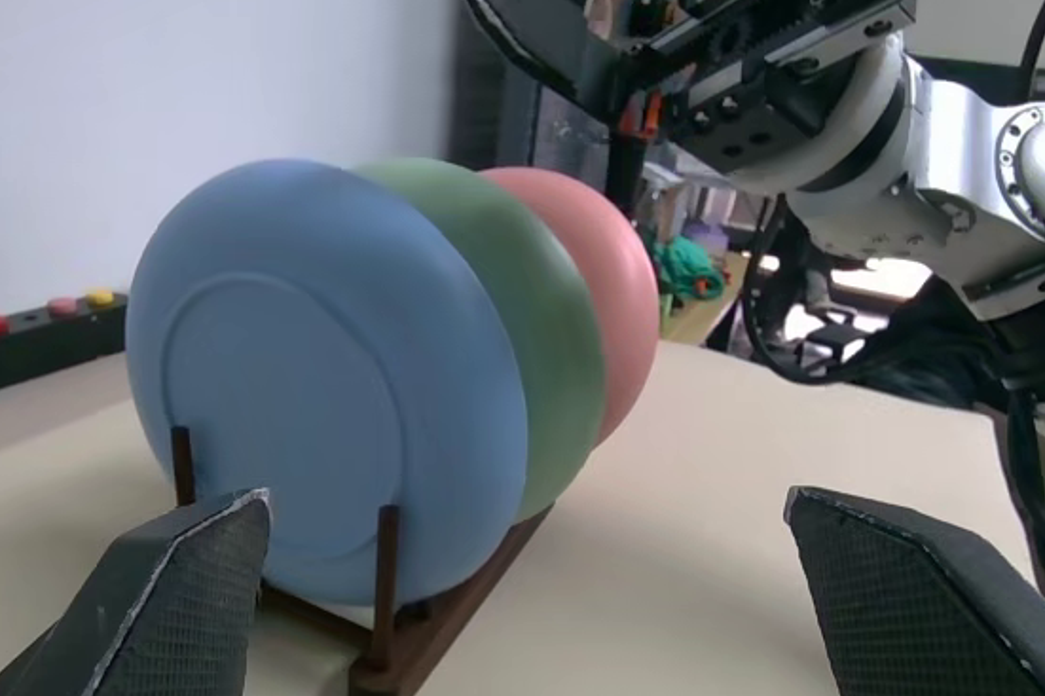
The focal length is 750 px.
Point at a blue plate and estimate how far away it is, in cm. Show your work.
Location: (311, 327)
Opposite edges: (170, 214), (493, 549)
Size in pixels = √((493 − 170)² + (549 − 214)²) = 465 px
Real size ≈ 17.1 cm
Distance from the camera = focal length × real size / size in pixels = 750 × 17.1 / 465 = 27.6 cm
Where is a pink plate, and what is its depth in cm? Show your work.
Location: (602, 241)
Opposite edges: (547, 171), (640, 389)
Size in pixels = √((640 − 547)² + (389 − 171)²) = 237 px
Real size ≈ 12.7 cm
Distance from the camera = focal length × real size / size in pixels = 750 × 12.7 / 237 = 40.2 cm
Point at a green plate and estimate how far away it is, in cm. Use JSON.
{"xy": [530, 275], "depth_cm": 29.2}
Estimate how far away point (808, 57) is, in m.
0.217
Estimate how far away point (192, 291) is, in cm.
27.1
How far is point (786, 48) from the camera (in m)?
0.216
